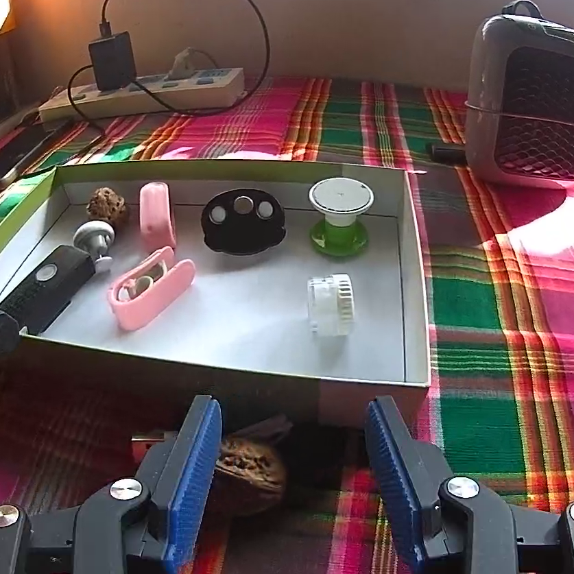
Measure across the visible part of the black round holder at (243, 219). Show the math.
Physical span ≈ 4.7 cm
Edges: (200, 224), (284, 220)
Span in pixels = √((284 - 200)² + (224 - 220)²) = 84 px
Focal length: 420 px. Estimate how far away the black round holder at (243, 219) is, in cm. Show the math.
Distance from the camera = focal length · physical span / span in pixels = 420 · 4.7 / 84 = 23.5 cm
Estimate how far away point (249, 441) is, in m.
0.138
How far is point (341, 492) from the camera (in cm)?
14.5
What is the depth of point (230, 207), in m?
0.230
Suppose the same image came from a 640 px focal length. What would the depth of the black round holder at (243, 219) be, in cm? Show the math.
Distance from the camera = focal length · physical span / span in pixels = 640 · 4.7 / 84 = 35.8 cm
